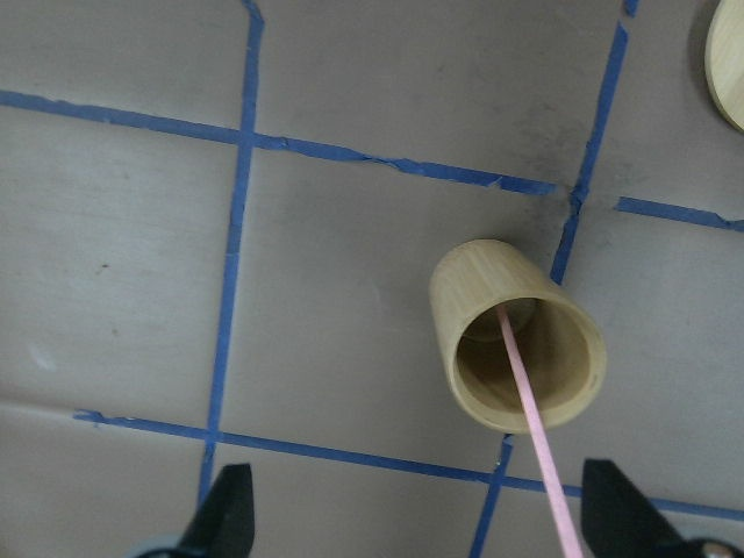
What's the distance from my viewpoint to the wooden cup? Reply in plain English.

By my estimate, the wooden cup is 30.8 cm from the camera.

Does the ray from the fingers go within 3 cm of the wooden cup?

nope

